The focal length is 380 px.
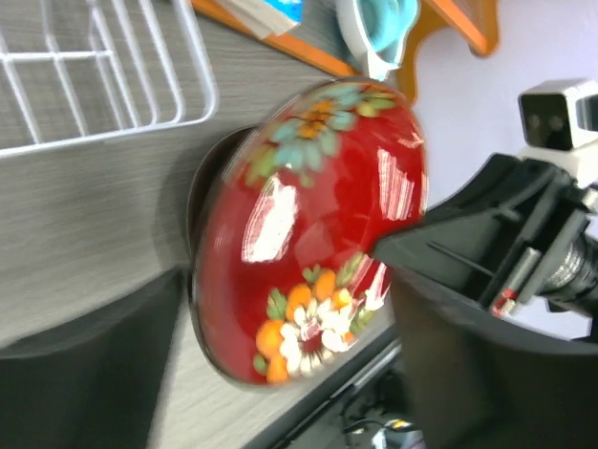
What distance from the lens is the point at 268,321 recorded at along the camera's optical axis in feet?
0.59

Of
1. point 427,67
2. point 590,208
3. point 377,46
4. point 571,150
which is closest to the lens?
point 590,208

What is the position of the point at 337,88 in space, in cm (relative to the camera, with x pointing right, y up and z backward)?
(1.7, 6.1, -16.7)

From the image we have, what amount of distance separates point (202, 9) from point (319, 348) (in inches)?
13.04

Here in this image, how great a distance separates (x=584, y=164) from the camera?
23.5 cm

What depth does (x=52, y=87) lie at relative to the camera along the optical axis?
0.28 m

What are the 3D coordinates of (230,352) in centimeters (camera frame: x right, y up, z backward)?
(-2.9, -5.5, -16.1)

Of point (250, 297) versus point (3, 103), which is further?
point (3, 103)

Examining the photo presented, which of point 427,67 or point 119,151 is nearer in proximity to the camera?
point 119,151

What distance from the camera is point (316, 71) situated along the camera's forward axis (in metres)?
0.50

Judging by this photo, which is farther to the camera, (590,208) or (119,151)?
(119,151)

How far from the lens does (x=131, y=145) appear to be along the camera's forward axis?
1.054ft

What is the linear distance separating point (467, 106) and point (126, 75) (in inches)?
21.59

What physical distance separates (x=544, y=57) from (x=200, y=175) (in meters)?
0.55

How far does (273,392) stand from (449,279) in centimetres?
25.5

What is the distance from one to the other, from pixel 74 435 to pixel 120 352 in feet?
0.06

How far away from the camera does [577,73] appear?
1.752ft

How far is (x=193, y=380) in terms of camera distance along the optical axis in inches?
13.58

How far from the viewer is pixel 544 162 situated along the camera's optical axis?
23.0cm

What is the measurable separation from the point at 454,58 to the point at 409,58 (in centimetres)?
7.6

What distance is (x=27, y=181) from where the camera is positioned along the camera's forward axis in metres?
0.27

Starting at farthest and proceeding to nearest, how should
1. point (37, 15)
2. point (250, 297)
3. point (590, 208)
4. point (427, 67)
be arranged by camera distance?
1. point (427, 67)
2. point (37, 15)
3. point (590, 208)
4. point (250, 297)

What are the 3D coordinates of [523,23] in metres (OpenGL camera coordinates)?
(0.340, 0.304, -0.562)
